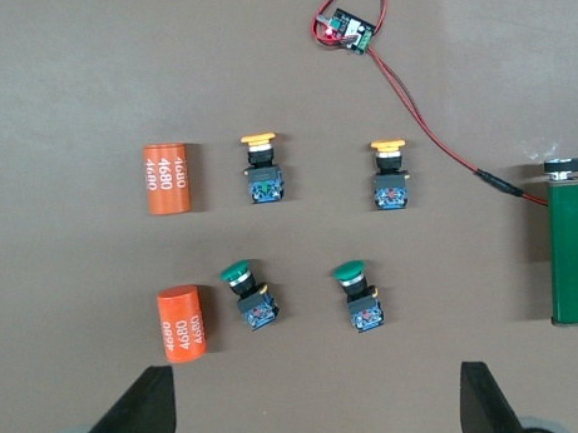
### Width of the orange numbered cylinder at (164,160) please.
Best guess: 46 mm.

### how long is the orange numbered cylinder at (164,160) actually, not in the image
I'd say 78 mm.

### From the camera, how far is the orange numbered cylinder at (164,160)?
Its depth is about 543 mm.

### Could you tell me how far apart the orange numbered cylinder at (164,160) and the green-capped button at (349,270) really are?
Somewhere around 243 mm.

